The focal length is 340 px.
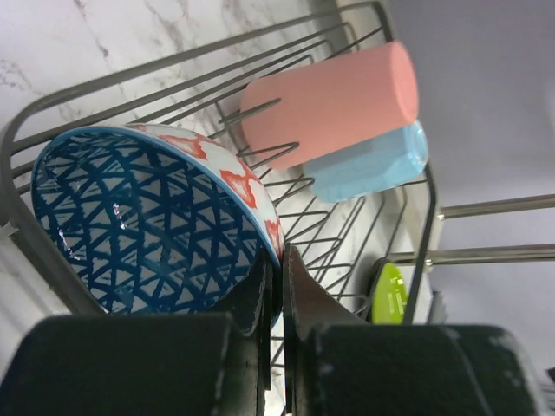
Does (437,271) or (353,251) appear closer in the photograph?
(353,251)

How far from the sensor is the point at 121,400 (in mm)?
29

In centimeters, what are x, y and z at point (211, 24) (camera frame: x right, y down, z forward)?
(-6.6, -17.1, 31.2)

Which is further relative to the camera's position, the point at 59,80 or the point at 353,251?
the point at 353,251

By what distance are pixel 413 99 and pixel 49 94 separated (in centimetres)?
24.8

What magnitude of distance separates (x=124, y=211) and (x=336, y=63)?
0.620 feet

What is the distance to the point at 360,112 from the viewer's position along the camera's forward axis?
0.856ft

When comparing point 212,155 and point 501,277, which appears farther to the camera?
point 501,277

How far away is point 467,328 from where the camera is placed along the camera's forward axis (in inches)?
1.31

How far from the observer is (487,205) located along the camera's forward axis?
631 mm

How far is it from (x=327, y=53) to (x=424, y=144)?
241 millimetres

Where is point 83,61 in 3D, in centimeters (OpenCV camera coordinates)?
(-12.6, -9.4, 21.4)

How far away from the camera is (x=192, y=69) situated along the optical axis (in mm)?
287

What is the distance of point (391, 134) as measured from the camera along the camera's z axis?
1.015 feet

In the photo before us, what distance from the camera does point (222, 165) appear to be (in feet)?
0.399

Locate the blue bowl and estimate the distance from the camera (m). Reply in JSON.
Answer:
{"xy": [147, 225], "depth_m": 0.186}

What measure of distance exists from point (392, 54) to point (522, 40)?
468 millimetres

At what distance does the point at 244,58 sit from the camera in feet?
1.130
